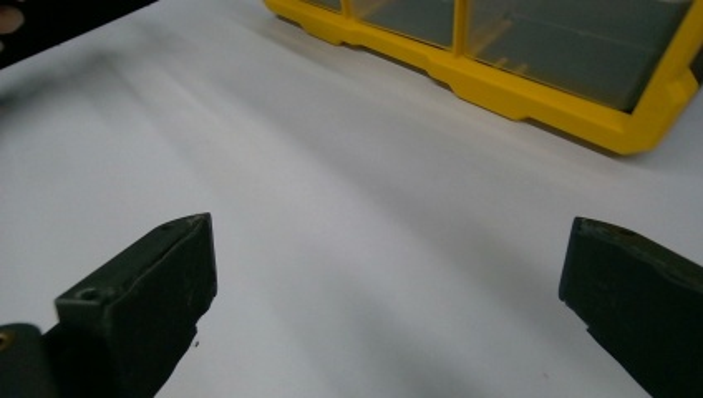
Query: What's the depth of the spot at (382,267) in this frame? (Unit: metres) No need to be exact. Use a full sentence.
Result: The camera is separated from the spot at (382,267) by 0.20 m.
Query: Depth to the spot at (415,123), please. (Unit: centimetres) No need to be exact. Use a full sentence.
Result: From where the picture was taken, the spot at (415,123) is about 27 cm away.
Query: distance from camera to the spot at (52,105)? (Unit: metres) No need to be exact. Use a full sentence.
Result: The spot at (52,105) appears at a camera distance of 0.38 m.
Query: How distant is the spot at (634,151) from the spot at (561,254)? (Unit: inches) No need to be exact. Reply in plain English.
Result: Straight-line distance, the spot at (561,254) to the spot at (634,151): 3 in.
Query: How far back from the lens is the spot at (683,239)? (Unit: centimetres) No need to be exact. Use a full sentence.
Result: The camera sees the spot at (683,239) at a depth of 18 cm.
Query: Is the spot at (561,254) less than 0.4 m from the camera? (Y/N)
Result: Y.
